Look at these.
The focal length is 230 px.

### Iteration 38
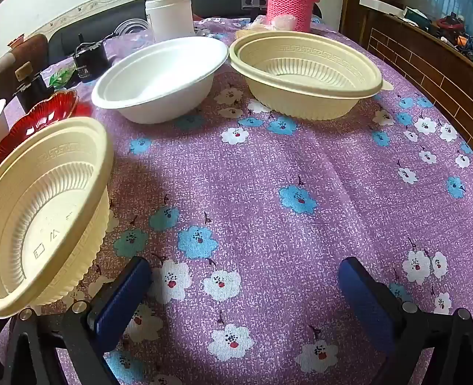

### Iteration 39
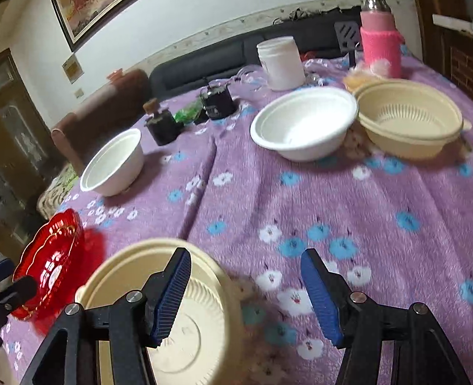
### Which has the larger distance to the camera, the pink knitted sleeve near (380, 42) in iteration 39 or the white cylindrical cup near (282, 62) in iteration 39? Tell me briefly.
Farther: the white cylindrical cup

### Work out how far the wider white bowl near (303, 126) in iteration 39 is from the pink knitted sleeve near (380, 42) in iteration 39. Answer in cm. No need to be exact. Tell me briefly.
About 24 centimetres apart.


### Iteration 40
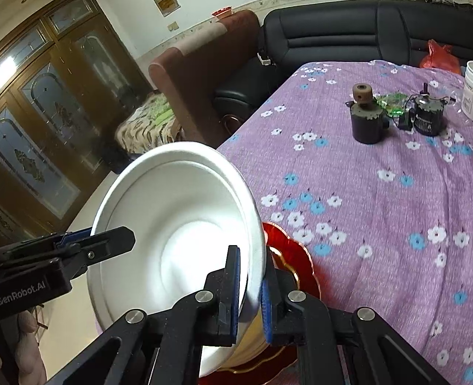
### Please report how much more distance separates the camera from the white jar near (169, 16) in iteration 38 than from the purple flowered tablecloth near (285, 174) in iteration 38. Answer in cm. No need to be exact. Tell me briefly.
14 centimetres behind.


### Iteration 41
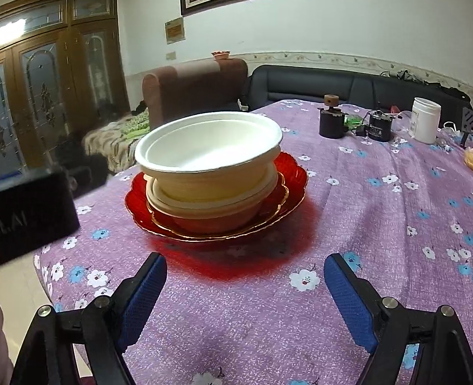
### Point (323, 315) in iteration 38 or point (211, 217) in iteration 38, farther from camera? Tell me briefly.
Point (211, 217) in iteration 38 is further away.

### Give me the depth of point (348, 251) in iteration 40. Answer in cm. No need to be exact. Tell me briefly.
Point (348, 251) in iteration 40 sits about 24 centimetres away.

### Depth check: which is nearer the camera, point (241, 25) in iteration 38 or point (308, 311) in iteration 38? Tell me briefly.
Point (308, 311) in iteration 38 is nearer the lens.

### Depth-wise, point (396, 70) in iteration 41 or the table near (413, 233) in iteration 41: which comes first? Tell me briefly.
Pretty sure it's the table near (413, 233) in iteration 41.

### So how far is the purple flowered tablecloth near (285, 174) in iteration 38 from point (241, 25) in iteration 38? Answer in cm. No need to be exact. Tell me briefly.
43 centimetres or so.

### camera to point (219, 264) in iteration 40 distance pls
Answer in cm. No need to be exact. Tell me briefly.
The camera is 15 centimetres from point (219, 264) in iteration 40.

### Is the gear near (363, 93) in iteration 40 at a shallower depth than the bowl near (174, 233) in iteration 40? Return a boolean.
False

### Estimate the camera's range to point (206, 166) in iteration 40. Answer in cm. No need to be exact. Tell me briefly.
It's roughly 14 centimetres from the lens.

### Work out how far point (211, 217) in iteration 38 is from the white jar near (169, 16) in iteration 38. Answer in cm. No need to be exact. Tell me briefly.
Close to 37 centimetres.

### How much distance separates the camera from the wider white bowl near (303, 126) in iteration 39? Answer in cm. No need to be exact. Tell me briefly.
Somewhere near 29 centimetres.

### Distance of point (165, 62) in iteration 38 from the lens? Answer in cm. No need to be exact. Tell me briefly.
Roughly 22 centimetres from the viewpoint.

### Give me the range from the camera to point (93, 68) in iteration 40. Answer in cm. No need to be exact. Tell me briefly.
That's 223 centimetres.

